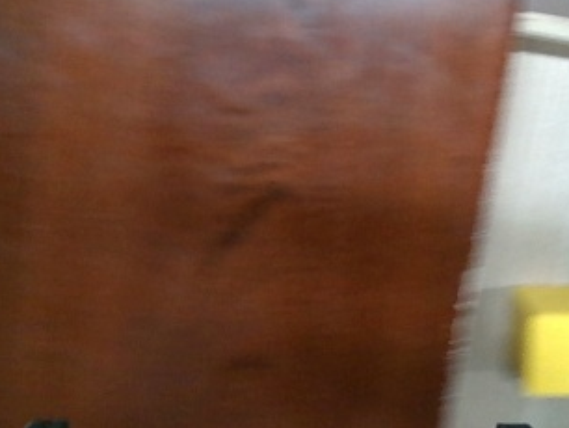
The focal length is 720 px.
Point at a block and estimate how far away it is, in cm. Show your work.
Pixel: (568, 328)
Endpoints: (568, 285), (568, 395)
Size in the image = 395 - 285 = 110 px
Physical size ≈ 6.5 cm
Depth = focal length × physical size / size in the image = 720 × 6.5 / 110 = 42.5 cm
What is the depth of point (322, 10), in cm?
33.5
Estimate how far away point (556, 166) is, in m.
0.430
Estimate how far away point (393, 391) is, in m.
0.365
